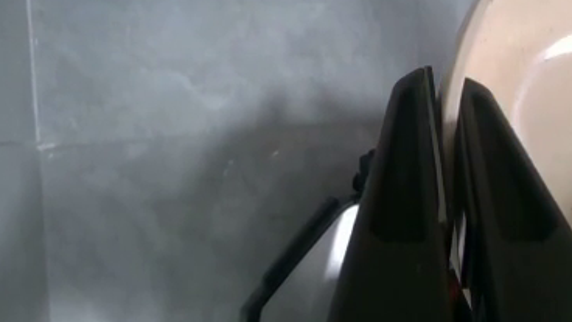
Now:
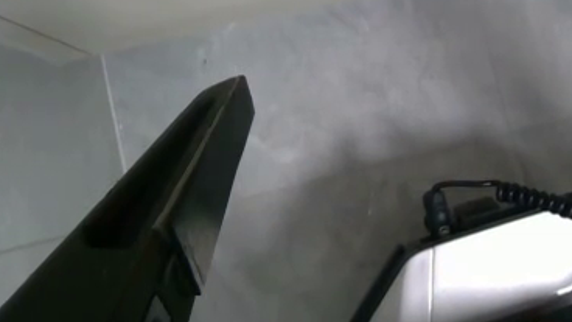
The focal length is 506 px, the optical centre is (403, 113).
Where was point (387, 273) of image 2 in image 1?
[318, 222]
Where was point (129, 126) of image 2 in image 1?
[47, 43]
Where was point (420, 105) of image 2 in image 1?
[351, 78]
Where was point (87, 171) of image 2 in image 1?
[4, 82]
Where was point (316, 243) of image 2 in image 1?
[231, 192]
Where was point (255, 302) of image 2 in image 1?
[159, 242]
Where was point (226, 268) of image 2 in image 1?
[133, 204]
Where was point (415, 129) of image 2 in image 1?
[343, 100]
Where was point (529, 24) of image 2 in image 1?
[456, 25]
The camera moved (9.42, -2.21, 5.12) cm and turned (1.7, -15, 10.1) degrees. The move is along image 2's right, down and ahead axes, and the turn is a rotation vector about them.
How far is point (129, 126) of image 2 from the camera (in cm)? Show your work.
In image 1: (47, 43)
Lens distortion: small
With the camera's turn undone = (47, 43) rotated by (-1.7, 15, -10.1) degrees = (213, 111)
Disparity in x = 213 - 129 = 84 px
Pixels from centre = 213 - 403 = -190 px
Depth = (focal length × move right - pixels from centre × move ahead) / disparity = (506 × 9.42 - (-190) × 5.12) / 84 = (4766.52 - (-972.8)) / 84 = 5739.32 / 84 = 68.3 cm
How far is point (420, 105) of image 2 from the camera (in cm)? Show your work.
In image 1: (351, 78)
Lens distortion: small
With the camera's turn undone = (351, 78) rotated by (-1.7, 15, -10.1) degrees = (480, 91)
Disparity in x = 480 - 420 = 60 px
Pixels from centre = 480 - 403 = 77 px
Depth = (focal length × move right - pixels from centre × move ahead) / disparity = (506 × 9.42 - 77 × 5.12) / 60 = (4766.52 - 394.24) / 60 = 4372.28 / 60 = 72.9 cm
